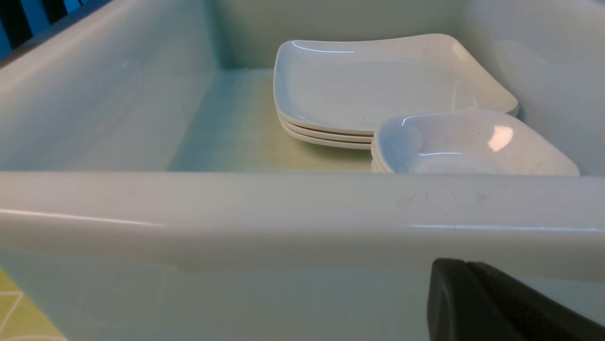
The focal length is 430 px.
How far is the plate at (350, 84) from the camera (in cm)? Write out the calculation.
Actual size ≈ 23.3 cm
Edges: (274, 90), (495, 80)
Size in pixels = √((495 - 274)² + (90 - 80)²) = 221 px
Distance = focal length · actual size / size in pixels = 430 · 23.3 / 221 = 45.3 cm
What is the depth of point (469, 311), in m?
0.087
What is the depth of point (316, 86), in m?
0.480
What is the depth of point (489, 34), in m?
0.484
